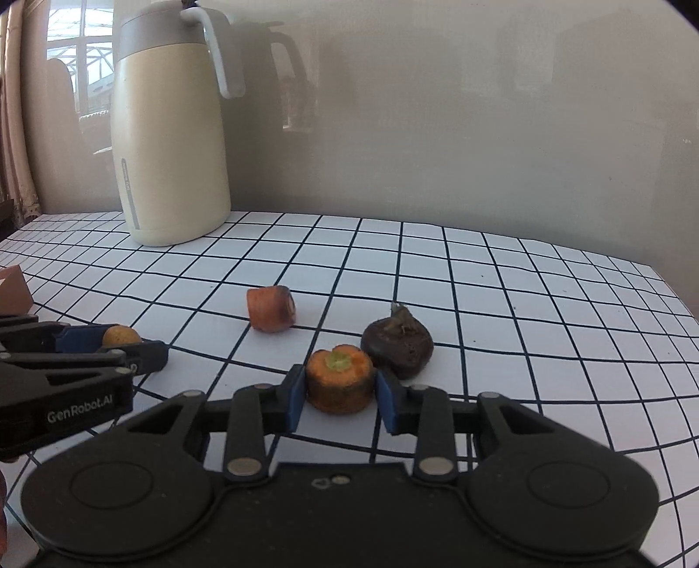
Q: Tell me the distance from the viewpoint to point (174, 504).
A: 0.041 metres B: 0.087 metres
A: A
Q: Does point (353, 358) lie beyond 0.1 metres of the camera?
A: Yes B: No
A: A
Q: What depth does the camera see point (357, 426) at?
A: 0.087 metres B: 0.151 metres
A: B
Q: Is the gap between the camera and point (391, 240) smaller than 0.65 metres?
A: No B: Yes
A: B
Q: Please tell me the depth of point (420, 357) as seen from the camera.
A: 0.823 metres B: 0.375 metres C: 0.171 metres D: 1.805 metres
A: C
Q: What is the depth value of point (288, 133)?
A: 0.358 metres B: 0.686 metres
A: A
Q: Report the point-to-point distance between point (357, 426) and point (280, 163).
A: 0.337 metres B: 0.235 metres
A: A
